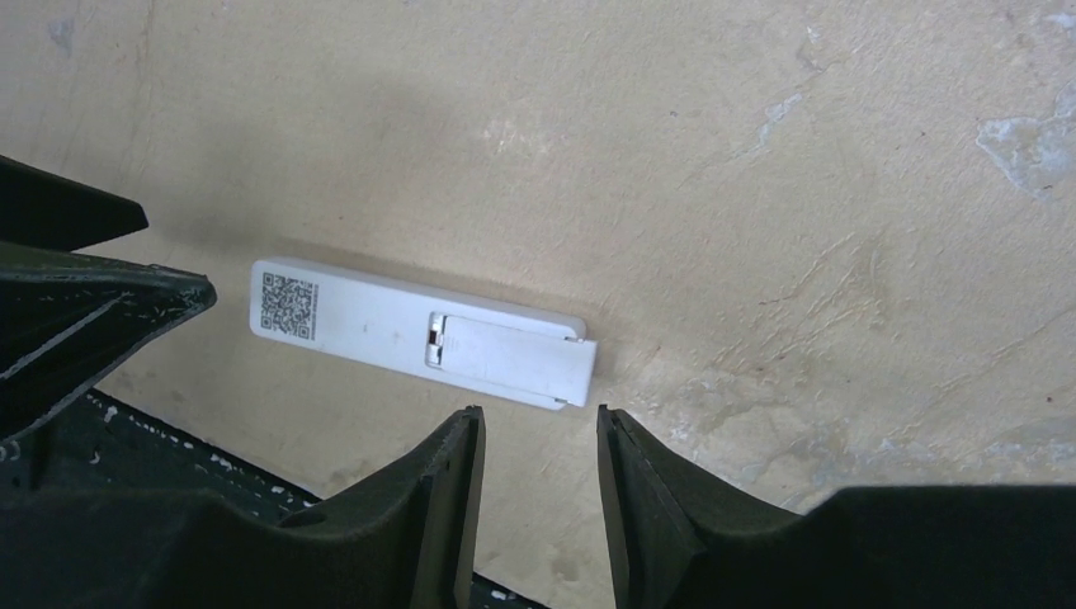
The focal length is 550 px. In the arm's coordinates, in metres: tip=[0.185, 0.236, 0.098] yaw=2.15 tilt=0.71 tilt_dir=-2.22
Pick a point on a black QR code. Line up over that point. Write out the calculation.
Black QR code: at (289, 294)
Going straight down, the gripper lands at: (588, 356)
Gap right in the image ≈ -0.131 m
Gap up in the image ≈ 0.019 m
Image right, in the arm's axes = (cos(yaw), sin(yaw)) = (cos(2.15), sin(2.15)) = (-0.547, 0.837)
Image up, in the arm's axes = (-sin(yaw), cos(yaw)) = (-0.837, -0.547)
Move = gap right · image right + gap up · image up = -0.131 · (-0.547, 0.837) + 0.019 · (-0.837, -0.547) = (0.056, -0.120) m
Target = tip + move = (0.185, 0.236) + (0.056, -0.120) = (0.241, 0.116) m
Distance to move = √(0.056² + (-0.120)²) = 0.132 m
Lined up before moving (within 0.02 m)? 0.132 ≥ 0.02, so no
